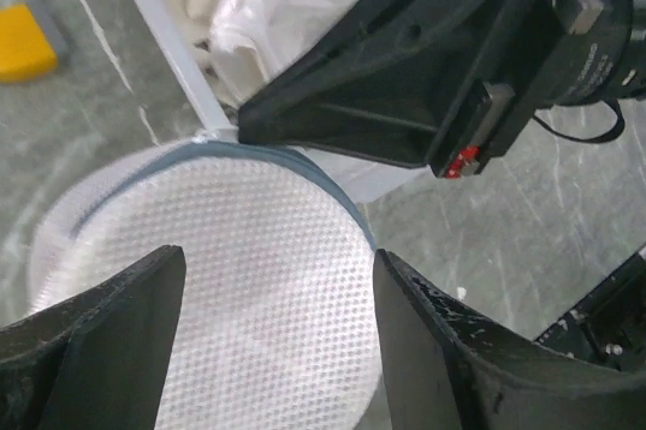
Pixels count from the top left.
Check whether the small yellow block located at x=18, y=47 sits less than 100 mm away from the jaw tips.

No

